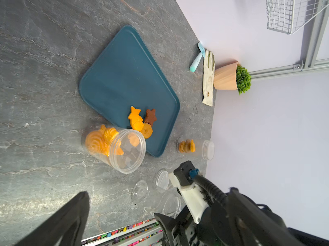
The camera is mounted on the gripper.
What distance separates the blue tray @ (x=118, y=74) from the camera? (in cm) 31.9
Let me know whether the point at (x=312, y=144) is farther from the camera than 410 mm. Yep
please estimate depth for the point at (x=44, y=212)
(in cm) 22.2
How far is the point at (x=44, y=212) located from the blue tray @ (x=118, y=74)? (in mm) 285
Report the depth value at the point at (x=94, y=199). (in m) 0.289
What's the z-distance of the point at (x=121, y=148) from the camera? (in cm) 19.7
